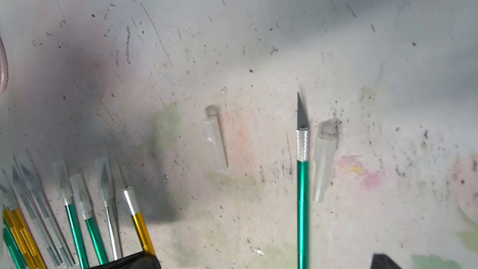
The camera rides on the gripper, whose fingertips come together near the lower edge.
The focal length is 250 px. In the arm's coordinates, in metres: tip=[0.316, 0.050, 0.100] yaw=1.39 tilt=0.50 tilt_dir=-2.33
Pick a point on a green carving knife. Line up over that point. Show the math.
Green carving knife: at (302, 202)
Spot straight below the gripper: (310, 178)
Offset right in the image ~ -0.005 m
Offset up in the image ~ -0.018 m
Image right, in the arm's axes = (cos(yaw), sin(yaw)) = (cos(1.39), sin(1.39)) = (0.180, 0.984)
Image up, in the arm's axes = (-sin(yaw), cos(yaw)) = (-0.984, 0.180)
Move = offset right * image right + offset up * image up = -0.005 * (0.180, 0.984) + (-0.018) * (-0.984, 0.180) = (0.017, -0.008) m
Target = tip + move = (0.316, 0.050) + (0.017, -0.008) = (0.333, 0.042) m
Length of the move = sqrt(0.017**2 + (-0.008)**2) = 0.019 m
Lined up before moving (within 0.02 m)? 0.019 < 0.02, so yes
